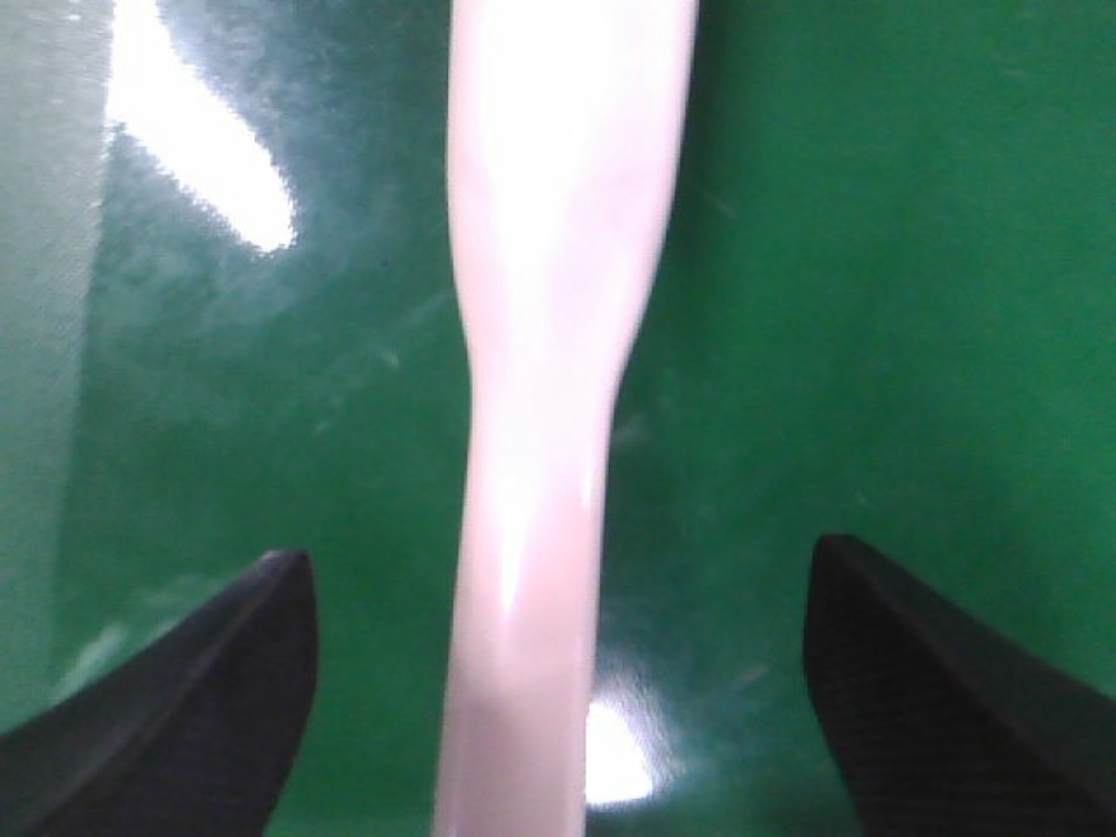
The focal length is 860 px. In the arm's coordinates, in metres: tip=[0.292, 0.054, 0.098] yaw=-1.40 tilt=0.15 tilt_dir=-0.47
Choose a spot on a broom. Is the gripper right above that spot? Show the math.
Broom: pixel (541, 435)
Going straight down, the gripper lands at: (544, 529)
Gap right in the picture: about 0.000 m
Gap up in the picture: about 0.016 m
Picture right, in the arm's axes = (cos(yaw), sin(yaw)) = (cos(-1.40), sin(-1.40)) = (0.170, -0.985)
Picture up, in the arm's axes = (-sin(yaw), cos(yaw)) = (0.985, 0.170)
Move = gap right * picture right + gap up * picture up = 0.000 * (0.170, -0.985) + 0.016 * (0.985, 0.170) = (0.016, 0.003) m
Goal = tip + move = (0.292, 0.054) + (0.016, 0.003) = (0.308, 0.057) m
Distance to move = sqrt(0.016^2 + 0.003^2) = 0.016 m
Lined up (within 0.02 m)? 0.016 < 0.02, so yes
